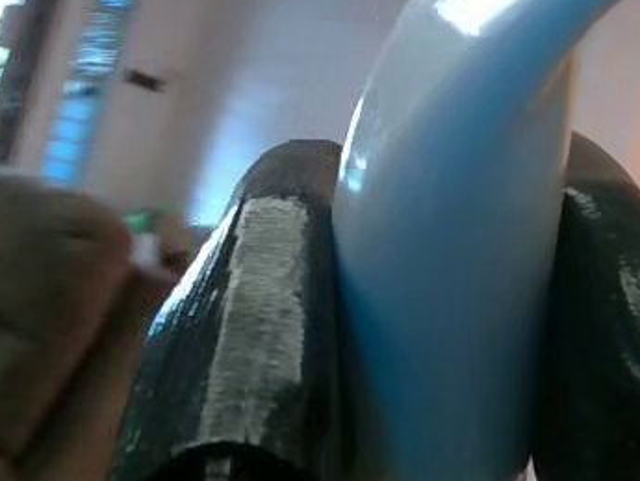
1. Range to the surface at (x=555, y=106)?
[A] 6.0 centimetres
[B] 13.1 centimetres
A
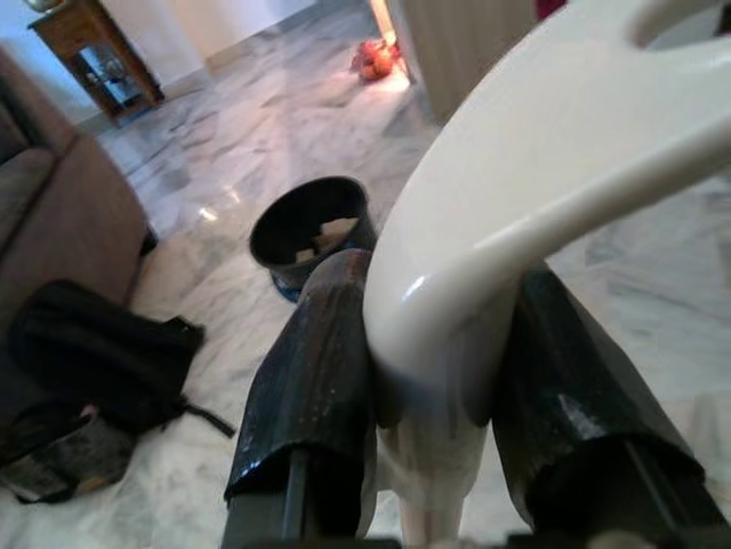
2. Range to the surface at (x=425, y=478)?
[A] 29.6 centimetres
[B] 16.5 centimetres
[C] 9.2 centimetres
C
